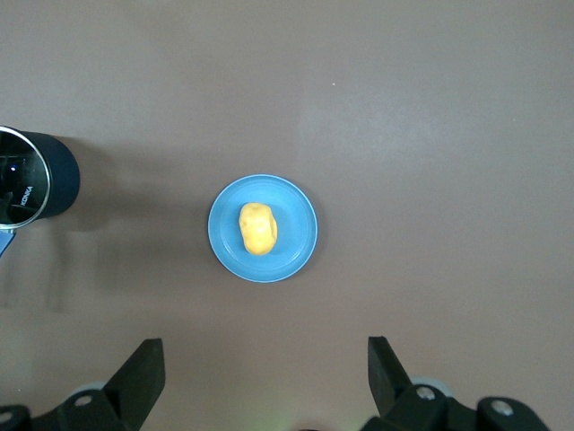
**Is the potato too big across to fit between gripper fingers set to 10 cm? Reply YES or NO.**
NO

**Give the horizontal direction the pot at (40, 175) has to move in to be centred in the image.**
right

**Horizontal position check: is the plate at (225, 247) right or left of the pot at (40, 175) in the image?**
right

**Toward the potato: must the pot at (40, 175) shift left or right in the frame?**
right

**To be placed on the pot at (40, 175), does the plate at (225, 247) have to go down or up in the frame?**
up

